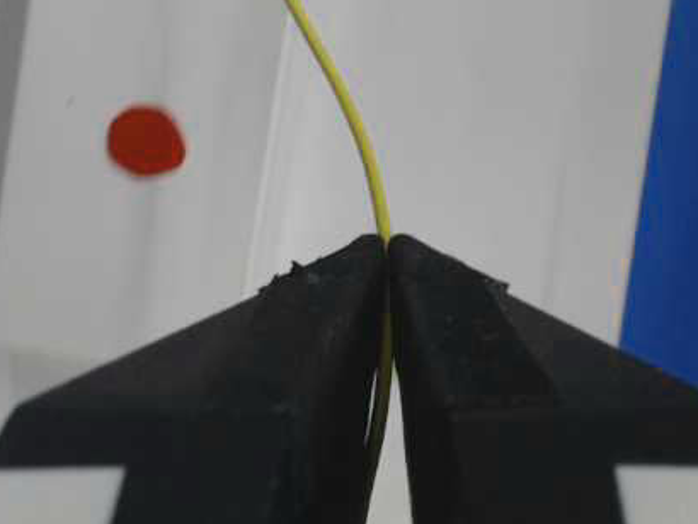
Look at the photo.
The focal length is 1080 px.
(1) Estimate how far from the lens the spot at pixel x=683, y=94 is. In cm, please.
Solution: Roughly 25.4 centimetres from the viewpoint.
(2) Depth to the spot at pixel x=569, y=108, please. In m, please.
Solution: Close to 0.249 metres.
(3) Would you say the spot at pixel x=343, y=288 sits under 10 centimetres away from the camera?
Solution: No
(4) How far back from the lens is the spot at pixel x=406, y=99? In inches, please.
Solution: Looks like 9.7 inches.
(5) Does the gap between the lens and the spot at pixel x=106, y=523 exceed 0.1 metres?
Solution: No
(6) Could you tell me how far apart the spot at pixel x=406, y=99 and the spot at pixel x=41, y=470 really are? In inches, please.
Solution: It's about 7.3 inches.
